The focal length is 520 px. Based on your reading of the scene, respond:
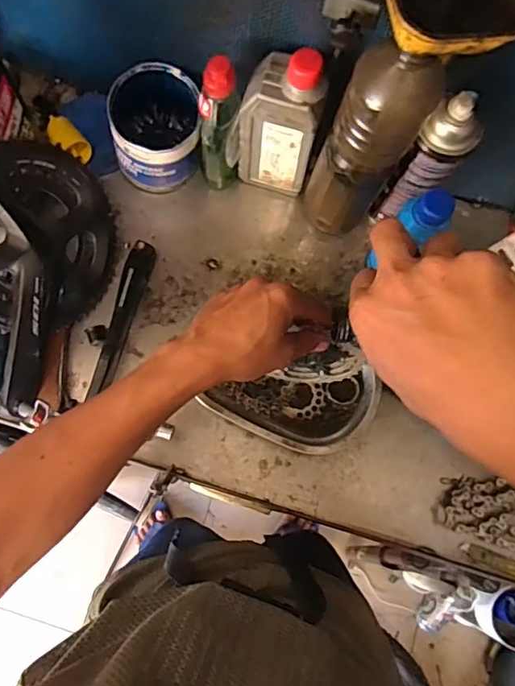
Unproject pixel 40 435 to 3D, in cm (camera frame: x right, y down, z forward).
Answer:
(-16.3, 7.0, 37.3)

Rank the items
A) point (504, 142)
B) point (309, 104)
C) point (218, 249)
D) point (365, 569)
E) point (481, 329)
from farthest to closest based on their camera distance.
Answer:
point (365, 569) > point (218, 249) > point (504, 142) > point (309, 104) > point (481, 329)

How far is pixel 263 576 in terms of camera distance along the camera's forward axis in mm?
491

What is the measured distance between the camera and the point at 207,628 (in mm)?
360

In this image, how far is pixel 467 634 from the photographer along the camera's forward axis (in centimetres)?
130.3

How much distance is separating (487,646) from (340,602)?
1.027 metres

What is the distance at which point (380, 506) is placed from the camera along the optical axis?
1.878 feet

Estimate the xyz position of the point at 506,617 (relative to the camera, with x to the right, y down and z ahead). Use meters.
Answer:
(0.537, 0.599, 1.131)

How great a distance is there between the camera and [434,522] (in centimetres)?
57.7

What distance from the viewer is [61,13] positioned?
0.582 metres

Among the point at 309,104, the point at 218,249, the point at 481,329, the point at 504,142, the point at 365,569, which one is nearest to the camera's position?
the point at 481,329

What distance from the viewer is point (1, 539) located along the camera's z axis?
0.334m

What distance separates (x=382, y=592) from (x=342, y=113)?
4.015ft

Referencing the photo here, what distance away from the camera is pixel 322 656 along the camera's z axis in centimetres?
37.3

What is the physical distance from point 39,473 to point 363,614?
0.399 metres

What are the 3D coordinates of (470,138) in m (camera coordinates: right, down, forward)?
(0.193, -0.187, 0.508)

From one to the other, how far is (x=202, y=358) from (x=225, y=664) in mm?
216

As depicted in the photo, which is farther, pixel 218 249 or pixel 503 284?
pixel 218 249

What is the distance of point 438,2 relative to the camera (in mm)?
395

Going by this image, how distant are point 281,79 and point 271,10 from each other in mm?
58

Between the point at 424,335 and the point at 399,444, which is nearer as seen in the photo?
the point at 424,335

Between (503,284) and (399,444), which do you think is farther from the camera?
(399,444)

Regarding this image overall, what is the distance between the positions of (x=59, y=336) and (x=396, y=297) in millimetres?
407
